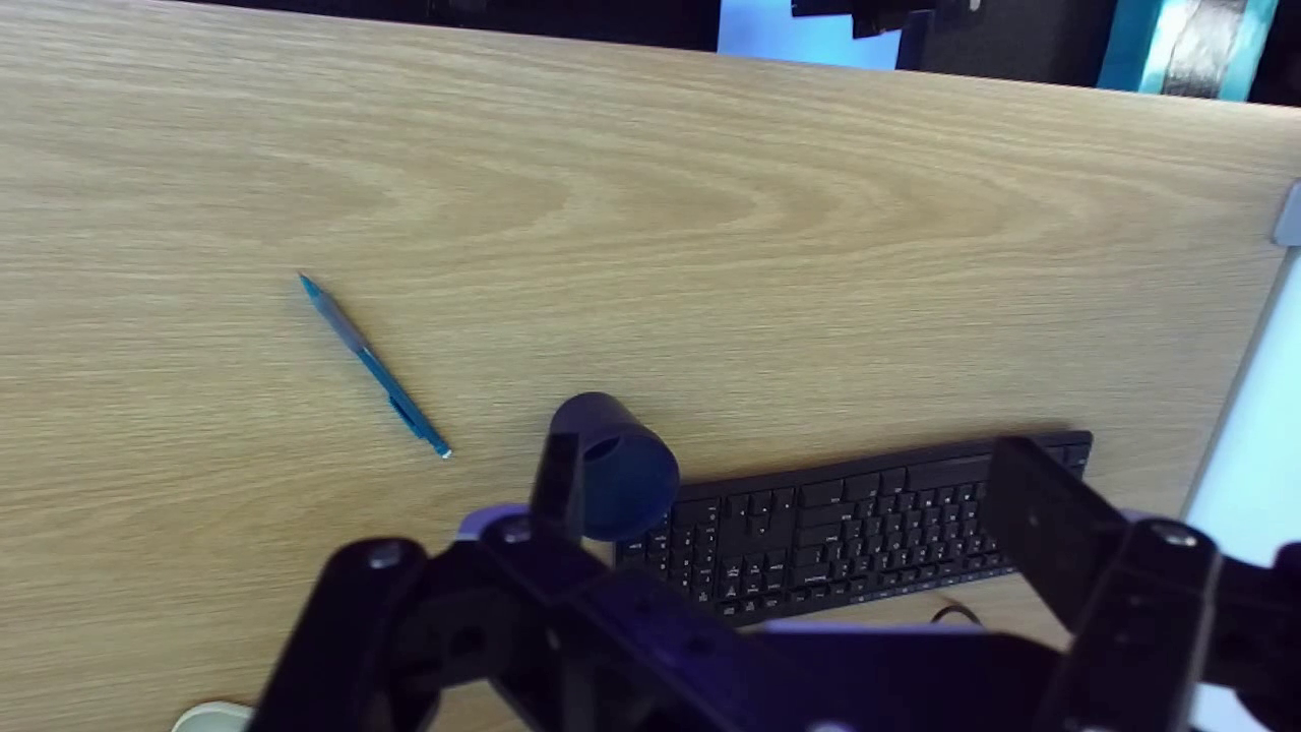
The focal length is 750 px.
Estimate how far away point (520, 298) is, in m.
0.465
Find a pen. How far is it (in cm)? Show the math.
Pixel: (322, 301)
Edges: (299, 272), (445, 457)
Size in pixels = sqrt((445 - 299)^2 + (457 - 272)^2) = 236 px
Physical size ≈ 14.4 cm
Depth = focal length * physical size / size in pixels = 750 * 14.4 / 236 = 45.8 cm
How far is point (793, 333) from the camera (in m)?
0.532
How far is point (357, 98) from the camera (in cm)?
39.6
